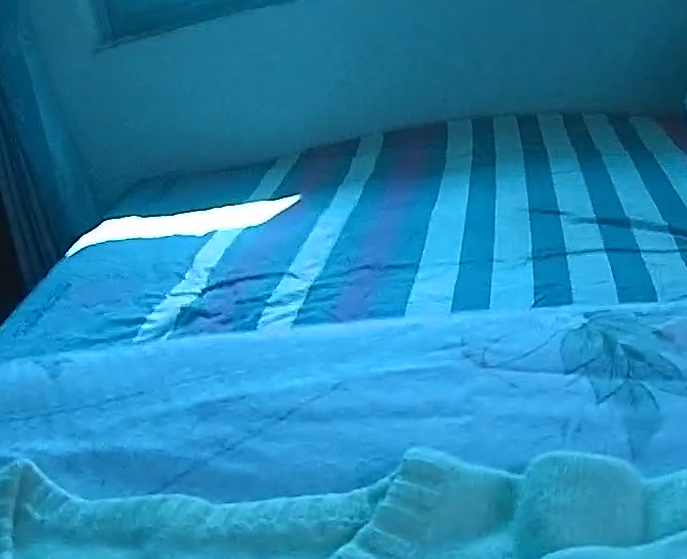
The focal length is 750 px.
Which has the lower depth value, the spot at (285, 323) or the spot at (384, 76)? The spot at (285, 323).
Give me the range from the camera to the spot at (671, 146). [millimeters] ~1409 millimetres.
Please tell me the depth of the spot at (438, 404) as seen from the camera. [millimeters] ~262 millimetres.
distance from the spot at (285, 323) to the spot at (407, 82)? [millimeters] ~949 millimetres.
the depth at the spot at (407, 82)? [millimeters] ~1741 millimetres.
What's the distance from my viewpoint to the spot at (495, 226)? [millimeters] ~1170 millimetres.
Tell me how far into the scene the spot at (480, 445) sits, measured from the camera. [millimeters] ~237 millimetres.
